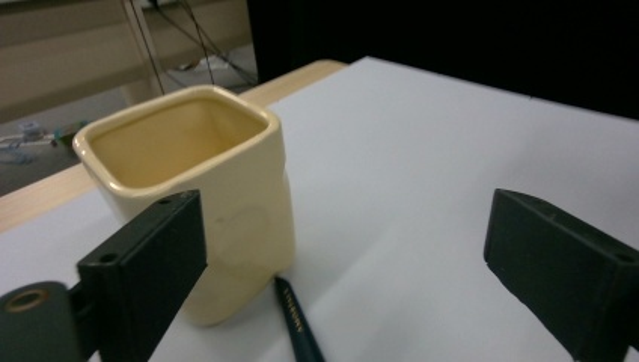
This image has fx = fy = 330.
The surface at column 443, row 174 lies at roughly 11.9 inches from the camera.
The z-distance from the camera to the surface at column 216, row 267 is 6.3 inches.
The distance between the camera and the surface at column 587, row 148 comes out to 12.8 inches.
